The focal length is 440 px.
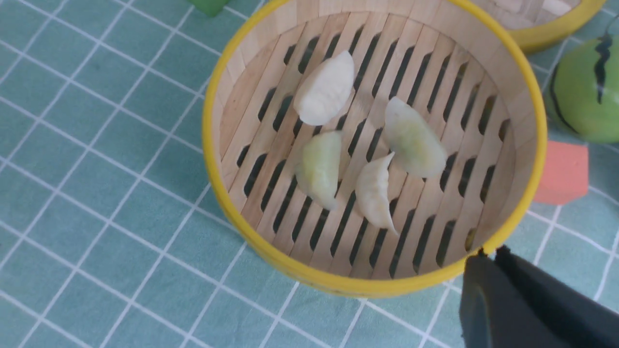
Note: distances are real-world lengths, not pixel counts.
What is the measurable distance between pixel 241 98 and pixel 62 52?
16.5cm

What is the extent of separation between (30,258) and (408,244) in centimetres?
27.0

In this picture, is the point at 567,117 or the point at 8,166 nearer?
the point at 567,117

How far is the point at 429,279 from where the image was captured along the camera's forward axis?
0.252 metres

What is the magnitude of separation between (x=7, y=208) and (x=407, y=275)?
298mm

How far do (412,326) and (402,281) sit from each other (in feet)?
0.242

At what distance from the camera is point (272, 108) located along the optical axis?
31.9cm

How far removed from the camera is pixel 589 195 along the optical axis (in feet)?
1.090

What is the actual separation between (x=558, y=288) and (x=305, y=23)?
28.8cm

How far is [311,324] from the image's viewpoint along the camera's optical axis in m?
0.308

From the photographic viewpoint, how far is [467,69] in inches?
12.93

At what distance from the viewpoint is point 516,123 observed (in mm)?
303

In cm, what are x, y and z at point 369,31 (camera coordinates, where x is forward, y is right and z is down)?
(33.6, 3.9, -11.6)

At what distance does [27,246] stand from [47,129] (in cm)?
9.1

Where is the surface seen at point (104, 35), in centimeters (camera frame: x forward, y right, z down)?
(36.5, -17.7, -12.2)

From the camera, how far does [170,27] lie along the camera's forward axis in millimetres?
367

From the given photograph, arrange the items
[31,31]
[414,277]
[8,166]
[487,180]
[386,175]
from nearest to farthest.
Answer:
[414,277] < [386,175] < [487,180] < [8,166] < [31,31]

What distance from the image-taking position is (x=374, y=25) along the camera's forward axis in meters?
0.337

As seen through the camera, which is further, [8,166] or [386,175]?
[8,166]

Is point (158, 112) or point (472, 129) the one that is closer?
point (472, 129)

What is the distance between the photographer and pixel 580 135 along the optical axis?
31.4 centimetres

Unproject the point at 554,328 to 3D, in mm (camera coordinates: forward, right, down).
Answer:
(83, 44, 27)

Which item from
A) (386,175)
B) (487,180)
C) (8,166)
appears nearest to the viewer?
(386,175)
